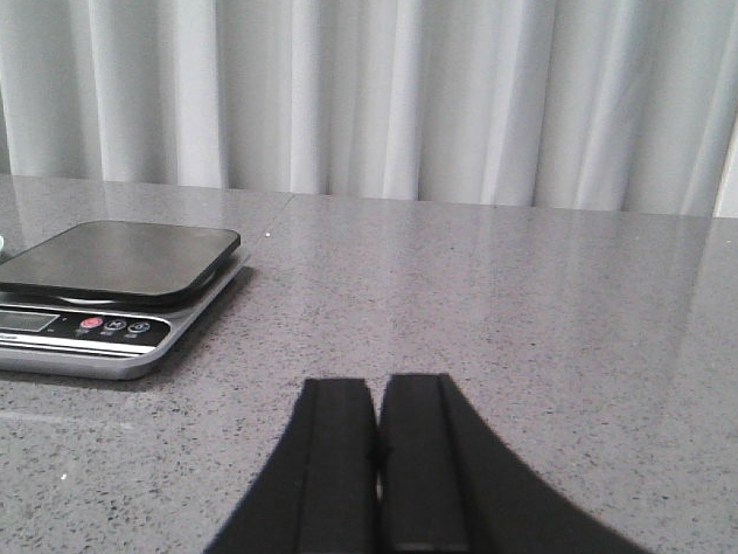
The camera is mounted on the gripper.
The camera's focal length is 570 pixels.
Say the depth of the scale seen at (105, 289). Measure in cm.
approx. 35.6 centimeters
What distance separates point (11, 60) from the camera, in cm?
approx. 74.4 centimeters
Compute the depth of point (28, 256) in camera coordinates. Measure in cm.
approx. 40.0 centimeters
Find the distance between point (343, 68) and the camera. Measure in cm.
approx. 74.5 centimeters
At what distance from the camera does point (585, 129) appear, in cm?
approx. 75.4 centimeters
